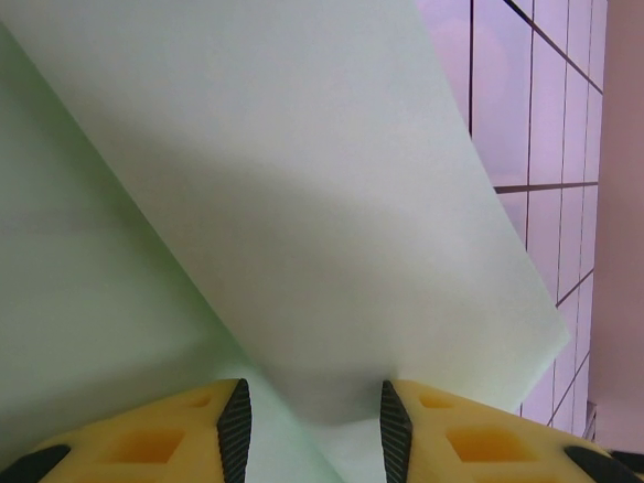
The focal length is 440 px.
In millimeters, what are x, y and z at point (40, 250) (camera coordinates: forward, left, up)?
(69, 46, -2)

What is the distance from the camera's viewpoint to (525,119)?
27.0cm

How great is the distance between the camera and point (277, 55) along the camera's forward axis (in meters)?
0.08

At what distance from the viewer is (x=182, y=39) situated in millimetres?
70

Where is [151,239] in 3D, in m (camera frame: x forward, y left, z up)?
(0.084, 0.033, 0.000)

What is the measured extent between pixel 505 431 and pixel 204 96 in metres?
0.07

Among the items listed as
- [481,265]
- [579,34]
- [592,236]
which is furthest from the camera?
[592,236]

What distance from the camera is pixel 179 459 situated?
60 mm

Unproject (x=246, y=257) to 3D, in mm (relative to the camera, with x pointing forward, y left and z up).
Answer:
(82, 14, -3)

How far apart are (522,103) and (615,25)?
39.9cm

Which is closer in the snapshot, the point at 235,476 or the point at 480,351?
the point at 235,476

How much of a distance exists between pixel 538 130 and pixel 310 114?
26.3cm

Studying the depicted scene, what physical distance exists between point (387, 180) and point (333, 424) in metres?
0.06

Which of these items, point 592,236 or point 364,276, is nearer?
point 364,276

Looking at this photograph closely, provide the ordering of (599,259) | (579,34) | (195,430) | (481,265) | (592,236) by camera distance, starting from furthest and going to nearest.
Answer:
1. (599,259)
2. (592,236)
3. (579,34)
4. (481,265)
5. (195,430)

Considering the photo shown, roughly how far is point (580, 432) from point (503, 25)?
0.49m

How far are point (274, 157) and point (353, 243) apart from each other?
25mm

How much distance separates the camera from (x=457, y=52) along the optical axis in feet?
0.61

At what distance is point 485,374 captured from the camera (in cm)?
12.1

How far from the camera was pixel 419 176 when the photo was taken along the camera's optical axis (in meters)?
0.10

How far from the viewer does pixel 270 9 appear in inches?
2.99

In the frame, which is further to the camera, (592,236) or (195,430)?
(592,236)

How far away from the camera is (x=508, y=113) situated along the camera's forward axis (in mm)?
245
